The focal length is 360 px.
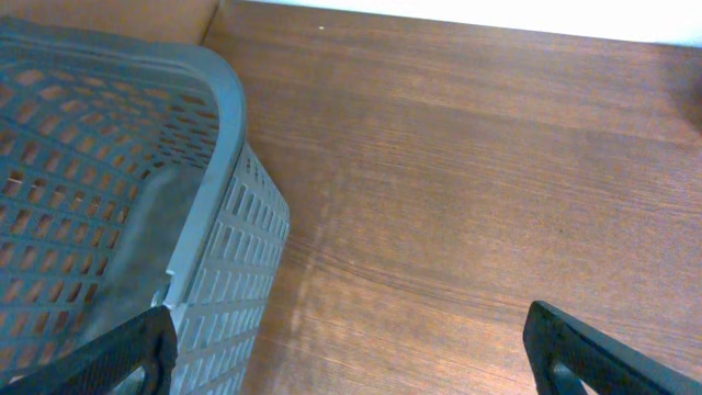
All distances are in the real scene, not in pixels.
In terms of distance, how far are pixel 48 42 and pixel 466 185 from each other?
1.516 ft

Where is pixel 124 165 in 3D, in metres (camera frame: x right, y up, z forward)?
(-0.309, 0.046, 0.481)

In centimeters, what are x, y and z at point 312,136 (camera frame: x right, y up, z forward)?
(-6.1, 9.4, 54.1)

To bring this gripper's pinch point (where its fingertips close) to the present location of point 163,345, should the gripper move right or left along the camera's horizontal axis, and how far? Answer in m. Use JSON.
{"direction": "left", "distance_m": 0.048}

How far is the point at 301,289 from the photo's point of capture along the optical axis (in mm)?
480

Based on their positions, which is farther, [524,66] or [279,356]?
[524,66]

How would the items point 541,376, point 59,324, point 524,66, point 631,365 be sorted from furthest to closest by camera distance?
point 524,66
point 59,324
point 541,376
point 631,365

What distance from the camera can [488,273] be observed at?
45.0cm

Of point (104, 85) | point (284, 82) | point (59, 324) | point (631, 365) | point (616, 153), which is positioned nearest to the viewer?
point (631, 365)

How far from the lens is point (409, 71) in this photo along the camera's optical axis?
547mm

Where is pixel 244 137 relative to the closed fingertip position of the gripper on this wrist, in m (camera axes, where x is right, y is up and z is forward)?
(-0.072, 0.075, 0.144)

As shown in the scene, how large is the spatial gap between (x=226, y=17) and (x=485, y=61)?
45.4 cm

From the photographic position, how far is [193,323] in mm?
258

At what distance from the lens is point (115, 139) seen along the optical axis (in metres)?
0.45

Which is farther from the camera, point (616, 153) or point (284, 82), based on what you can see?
point (284, 82)

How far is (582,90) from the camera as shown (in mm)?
498

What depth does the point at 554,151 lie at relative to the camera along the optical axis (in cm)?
48.0

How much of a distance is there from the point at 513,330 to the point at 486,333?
0.03 metres

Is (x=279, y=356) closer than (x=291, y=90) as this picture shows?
Yes

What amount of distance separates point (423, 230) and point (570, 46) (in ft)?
1.16

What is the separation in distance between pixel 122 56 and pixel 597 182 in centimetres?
54.1

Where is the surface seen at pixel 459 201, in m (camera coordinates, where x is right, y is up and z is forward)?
(0.144, -0.004, 0.481)

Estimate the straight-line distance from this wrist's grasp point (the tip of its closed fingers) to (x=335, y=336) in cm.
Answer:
38.9

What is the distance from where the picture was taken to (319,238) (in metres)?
0.49

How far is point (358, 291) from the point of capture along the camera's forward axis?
46.8cm

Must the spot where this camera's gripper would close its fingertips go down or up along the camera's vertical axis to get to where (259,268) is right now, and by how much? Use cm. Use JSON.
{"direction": "down", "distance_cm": 4.3}

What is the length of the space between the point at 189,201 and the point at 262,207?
0.760 ft
